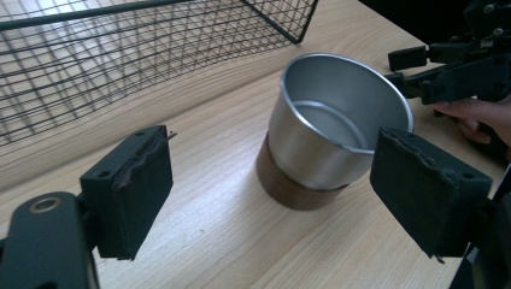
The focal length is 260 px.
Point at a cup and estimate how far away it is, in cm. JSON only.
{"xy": [328, 128], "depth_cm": 20.3}
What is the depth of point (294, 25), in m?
0.349
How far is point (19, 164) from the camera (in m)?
0.168
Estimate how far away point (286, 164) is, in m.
0.159
